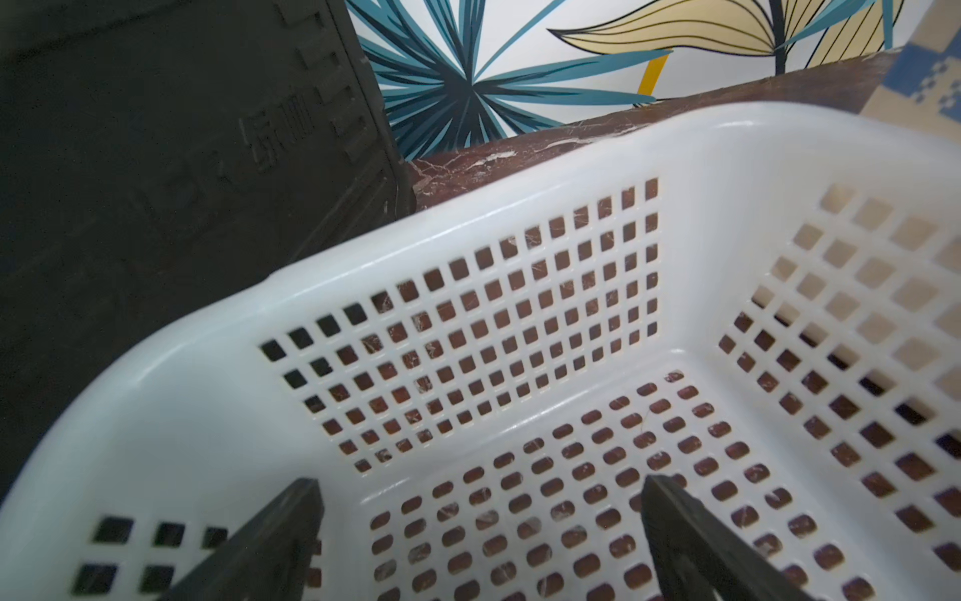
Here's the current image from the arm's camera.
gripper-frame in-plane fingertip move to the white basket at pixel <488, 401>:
right: 4 mm, then down: 28 mm
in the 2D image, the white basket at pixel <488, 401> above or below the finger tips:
above
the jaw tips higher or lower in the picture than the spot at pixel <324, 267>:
lower
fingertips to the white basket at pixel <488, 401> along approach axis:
63 mm
